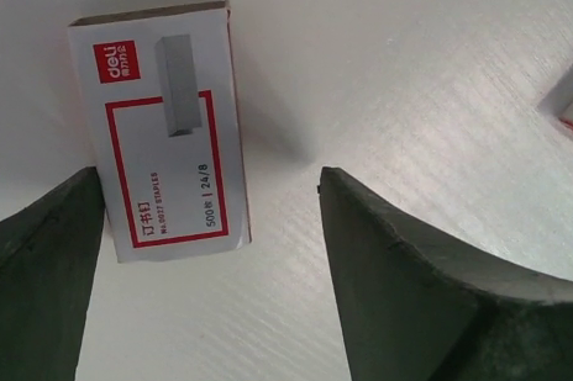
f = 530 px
Prompt: What width must the gripper clear to close on the box @ (150, 54)?
A: 4 centimeters B: 6 centimeters
Response: A

Prompt: The box @ (150, 54) is how far from the camera?
A: 24 centimeters B: 13 centimeters C: 47 centimeters D: 7 centimeters
Response: B

